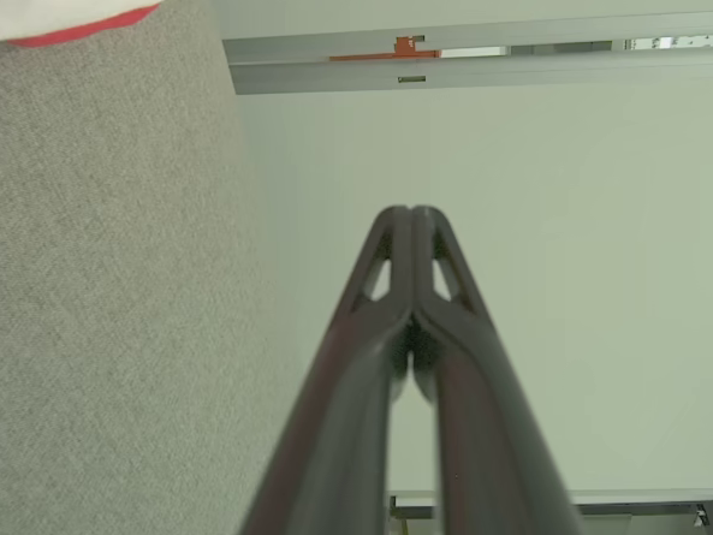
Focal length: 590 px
The spot at pixel (209,364) lies at roughly 14.0 in from the camera.
The spot at pixel (640,418) lies at roughly 41.9 in from the camera.
The spot at pixel (583,482) lies at roughly 47.3 in from the camera.
